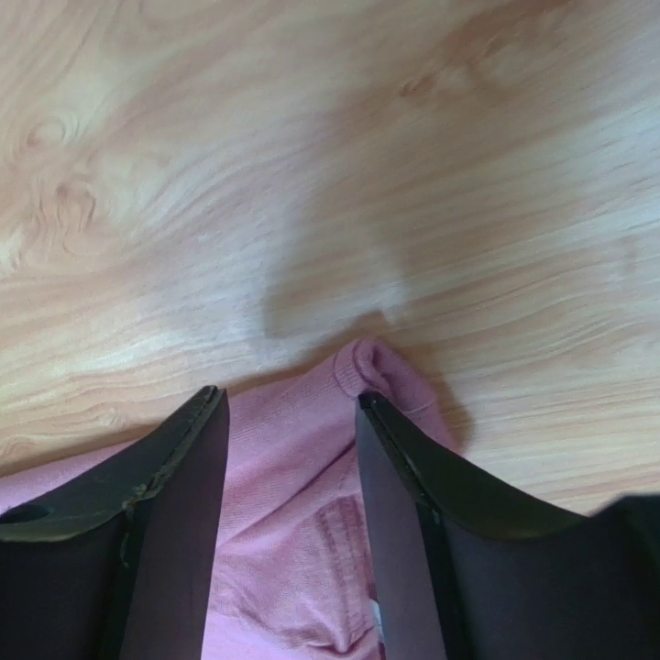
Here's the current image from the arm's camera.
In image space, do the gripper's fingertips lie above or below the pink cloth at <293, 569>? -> In the image, the gripper's fingertips are above the pink cloth at <293, 569>.
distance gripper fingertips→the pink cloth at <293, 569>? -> The pink cloth at <293, 569> is 8cm away.
